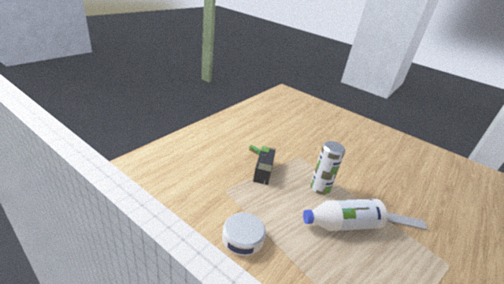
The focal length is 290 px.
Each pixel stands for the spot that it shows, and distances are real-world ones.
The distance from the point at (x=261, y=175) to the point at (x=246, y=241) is 20.5 centimeters.
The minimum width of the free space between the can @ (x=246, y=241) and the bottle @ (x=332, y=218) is 9.3 centimeters.
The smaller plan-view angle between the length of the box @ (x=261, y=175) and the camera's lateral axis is 79 deg.
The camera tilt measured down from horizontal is 34 deg.
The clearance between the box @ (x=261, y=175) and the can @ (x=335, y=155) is 10.6 centimeters.
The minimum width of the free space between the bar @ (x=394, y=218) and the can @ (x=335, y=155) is 13.9 centimeters.
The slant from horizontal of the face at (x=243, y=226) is 0 deg.
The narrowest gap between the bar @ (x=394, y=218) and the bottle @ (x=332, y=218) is 4.1 centimeters.
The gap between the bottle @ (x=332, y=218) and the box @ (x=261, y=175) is 12.8 centimeters.
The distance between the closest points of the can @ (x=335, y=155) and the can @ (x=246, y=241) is 19.2 centimeters.
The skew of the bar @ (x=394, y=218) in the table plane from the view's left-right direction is 10 deg.
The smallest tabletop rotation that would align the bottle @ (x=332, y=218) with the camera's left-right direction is 10 deg.
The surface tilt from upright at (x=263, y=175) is 0 deg.
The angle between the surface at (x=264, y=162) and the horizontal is 0 deg.
